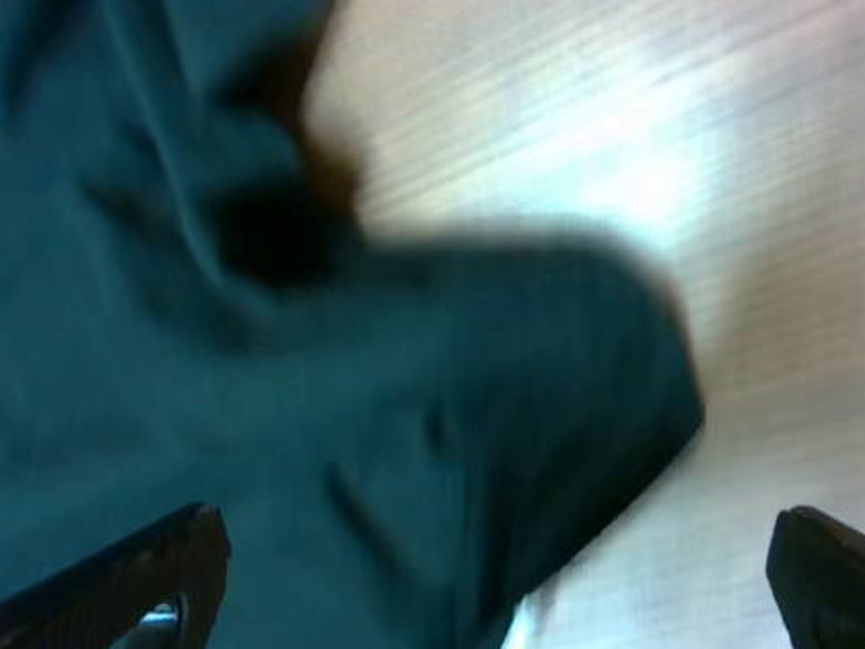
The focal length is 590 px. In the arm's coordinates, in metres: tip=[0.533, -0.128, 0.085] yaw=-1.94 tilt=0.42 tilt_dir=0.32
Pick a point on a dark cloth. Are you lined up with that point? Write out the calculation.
Dark cloth: at (420, 406)
Spot straight below the gripper: (576, 410)
Gap right in the picture ≈ -0.050 m
Gap up in the picture ≈ -0.002 m
Picture right, in the arm's axes = (cos(yaw), sin(yaw)) = (cos(-1.94), sin(-1.94)) = (-0.361, -0.933)
Picture up, in the arm's axes = (-sin(yaw), cos(yaw)) = (0.933, -0.361)
Move = gap right · picture right + gap up · picture up = -0.050 · (-0.361, -0.933) + (-0.002) · (0.933, -0.361) = (0.016, 0.047) m
New position = tip + move = (0.533, -0.128) + (0.016, 0.047) = (0.549, -0.081) m
Distance to move = √(0.016² + 0.047²) = 0.050 m
Lined up (within 0.02 m)? 0.050 ≥ 0.02, so no
